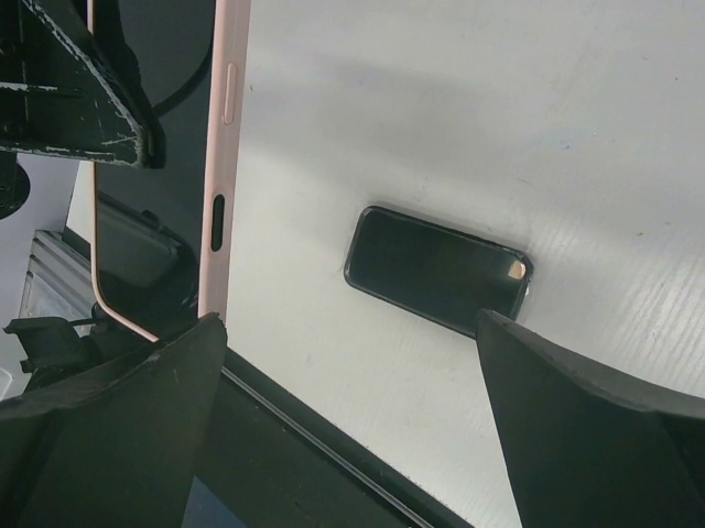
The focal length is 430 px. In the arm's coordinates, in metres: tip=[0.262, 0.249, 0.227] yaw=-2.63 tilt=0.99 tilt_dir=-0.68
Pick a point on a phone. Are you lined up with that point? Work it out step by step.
Phone: at (444, 274)
Spot straight below the gripper: (487, 294)
Offset right in the image ≈ -0.034 m
Offset up in the image ≈ 0.015 m
Image right, in the arm's axes = (cos(yaw), sin(yaw)) = (cos(-2.63), sin(-2.63)) = (-0.872, -0.490)
Image up, in the arm's axes = (-sin(yaw), cos(yaw)) = (0.490, -0.872)
Move = offset right × image right + offset up × image up = -0.034 × (-0.872, -0.490) + 0.015 × (0.490, -0.872) = (0.037, 0.004) m
Target = tip + move = (0.262, 0.249) + (0.037, 0.004) = (0.299, 0.253) m
Distance to move = √(0.037² + 0.004²) = 0.037 m
Lined up (within 0.02 m)? 0.037 ≥ 0.02, so no
